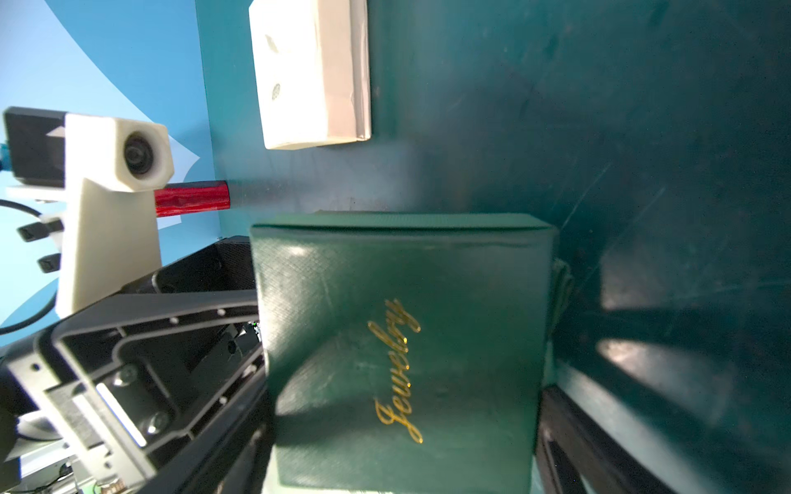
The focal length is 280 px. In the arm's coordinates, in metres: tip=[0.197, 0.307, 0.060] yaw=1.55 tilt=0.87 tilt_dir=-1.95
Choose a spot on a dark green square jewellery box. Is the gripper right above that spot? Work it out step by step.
Dark green square jewellery box: at (386, 299)
Going straight down, the gripper lands at: (409, 398)
Offset right in the image ≈ 0.005 m, after correcting for the viewing angle (in raw pixels, the point is left of the landing spot)
Offset up in the image ≈ 0.039 m
Image right, in the arm's axes = (cos(yaw), sin(yaw)) = (cos(1.55), sin(1.55)) = (0.021, 1.000)
Image up, in the arm's axes = (-sin(yaw), cos(yaw)) = (-1.000, 0.021)
Move = offset right × image right + offset up × image up = 0.005 × (0.021, 1.000) + 0.039 × (-1.000, 0.021) = (-0.039, 0.006) m
Target = tip + move = (0.197, 0.307) + (-0.039, 0.006) = (0.158, 0.313) m
Length of the move = √((-0.039)² + 0.006²) = 0.039 m
Lined up (within 0.02 m)? 0.039 ≥ 0.02, so no
